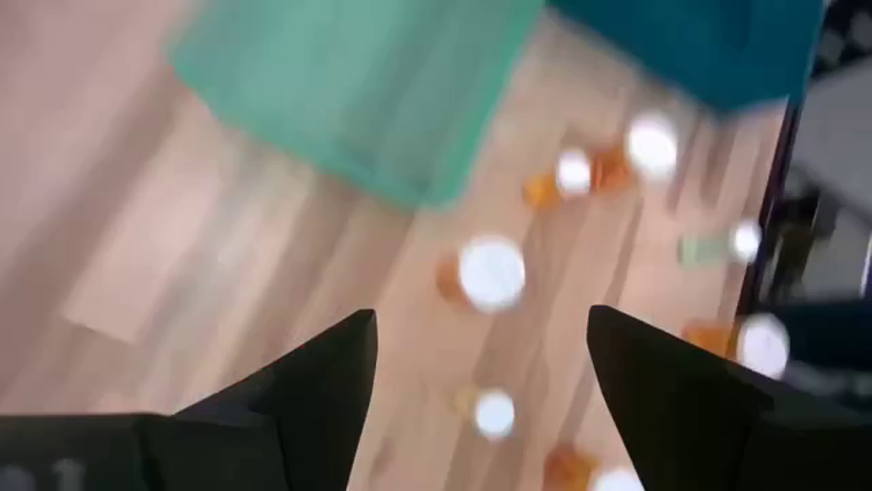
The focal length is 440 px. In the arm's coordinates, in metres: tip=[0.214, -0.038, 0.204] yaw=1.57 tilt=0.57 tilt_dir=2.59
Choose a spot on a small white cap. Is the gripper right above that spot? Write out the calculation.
Small white cap: pixel (492, 258)
Where the gripper would land: (358, 315)
Gap right in the image ≈ 0.074 m
Gap up in the image ≈ 0.036 m
Image right, in the arm's axes = (cos(yaw), sin(yaw)) = (cos(1.57), sin(1.57)) = (0.001, 1.000)
Image up, in the arm's axes = (-sin(yaw), cos(yaw)) = (-1.000, 0.001)
Move = gap right * image right + gap up * image up = 0.074 * (0.001, 1.000) + 0.036 * (-1.000, 0.001) = (-0.036, 0.074) m
Target = tip + move = (0.214, -0.038) + (-0.036, 0.074) = (0.178, 0.036) m
Length of the move = sqrt((-0.036)^2 + 0.074^2) = 0.082 m
Lined up (within 0.02 m)? 0.082 >= 0.02, so no
